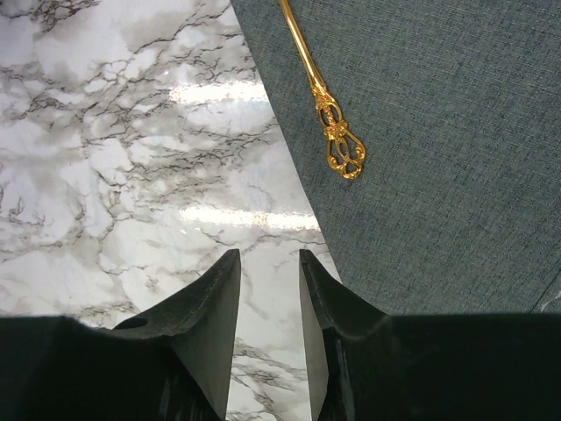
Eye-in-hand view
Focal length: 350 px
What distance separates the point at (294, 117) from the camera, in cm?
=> ~23.0 cm.
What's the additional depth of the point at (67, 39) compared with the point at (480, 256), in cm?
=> ~5.1 cm.
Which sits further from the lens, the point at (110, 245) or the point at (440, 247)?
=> The point at (110, 245).
